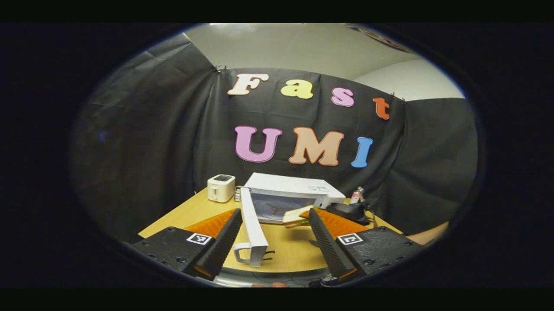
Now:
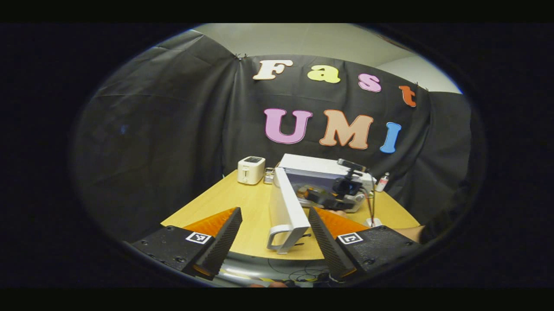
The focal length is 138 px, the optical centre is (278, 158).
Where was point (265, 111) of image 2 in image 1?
[236, 129]
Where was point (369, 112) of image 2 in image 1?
[340, 128]
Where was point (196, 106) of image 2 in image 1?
[169, 121]
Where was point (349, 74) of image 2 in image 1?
[323, 88]
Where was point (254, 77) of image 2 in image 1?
[229, 92]
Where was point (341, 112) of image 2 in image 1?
[311, 129]
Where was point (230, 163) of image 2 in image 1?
[201, 180]
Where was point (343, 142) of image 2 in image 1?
[312, 160]
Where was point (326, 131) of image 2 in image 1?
[295, 149]
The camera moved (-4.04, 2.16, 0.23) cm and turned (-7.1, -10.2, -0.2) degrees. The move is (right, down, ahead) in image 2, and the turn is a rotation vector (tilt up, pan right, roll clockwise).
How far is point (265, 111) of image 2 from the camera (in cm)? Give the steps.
In image 1: (236, 129)
Lens distortion: too large to triangulate
Depth ≈ 84.6 cm
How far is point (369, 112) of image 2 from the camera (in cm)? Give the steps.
In image 1: (340, 128)
Lens distortion: too large to triangulate
Depth ≈ 73.4 cm
